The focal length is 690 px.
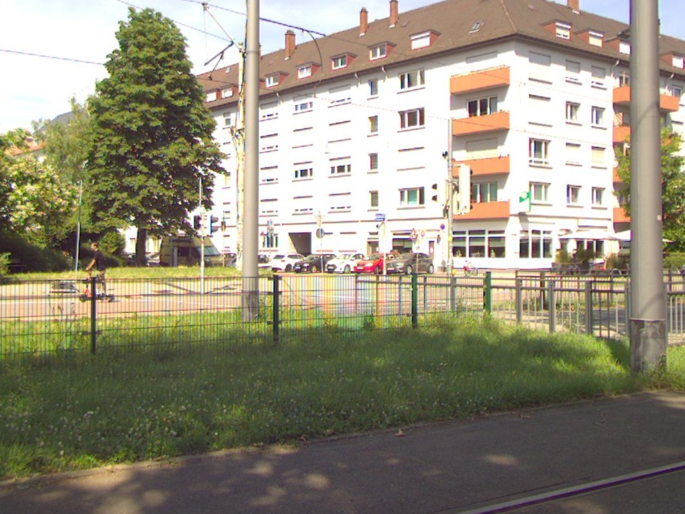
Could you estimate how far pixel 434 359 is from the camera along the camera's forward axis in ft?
26.7

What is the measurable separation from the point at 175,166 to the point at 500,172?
21.9 metres

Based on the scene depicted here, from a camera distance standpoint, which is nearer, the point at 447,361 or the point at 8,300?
the point at 447,361

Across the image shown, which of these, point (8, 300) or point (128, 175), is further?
point (128, 175)

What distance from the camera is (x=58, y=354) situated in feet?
25.4

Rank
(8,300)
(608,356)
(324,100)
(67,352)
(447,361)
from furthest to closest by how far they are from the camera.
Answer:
(324,100) → (8,300) → (608,356) → (447,361) → (67,352)

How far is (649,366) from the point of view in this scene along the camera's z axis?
8.03 metres

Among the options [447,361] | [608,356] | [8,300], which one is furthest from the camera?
[8,300]

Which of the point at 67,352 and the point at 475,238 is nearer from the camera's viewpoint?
the point at 67,352

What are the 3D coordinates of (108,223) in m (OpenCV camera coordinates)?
(-16.29, -2.23, 45.94)

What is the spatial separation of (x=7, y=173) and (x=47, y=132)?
19.9 m

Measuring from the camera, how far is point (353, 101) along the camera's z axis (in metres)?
56.0

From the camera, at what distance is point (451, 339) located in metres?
10.0

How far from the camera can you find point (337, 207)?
57.3m

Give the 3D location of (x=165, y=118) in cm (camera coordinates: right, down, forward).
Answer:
(-1122, -846, 4205)

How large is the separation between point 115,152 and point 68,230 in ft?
18.5

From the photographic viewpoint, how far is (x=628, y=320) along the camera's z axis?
27.0 feet

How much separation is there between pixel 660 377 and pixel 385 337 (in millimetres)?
3541

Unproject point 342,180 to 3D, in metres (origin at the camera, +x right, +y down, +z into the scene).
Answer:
(-0.11, -6.13, 56.94)

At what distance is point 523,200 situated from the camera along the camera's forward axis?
4725 cm

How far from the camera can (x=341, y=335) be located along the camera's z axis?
34.0ft

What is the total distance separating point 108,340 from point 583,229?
42.5 metres

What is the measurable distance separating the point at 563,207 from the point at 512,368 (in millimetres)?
45752
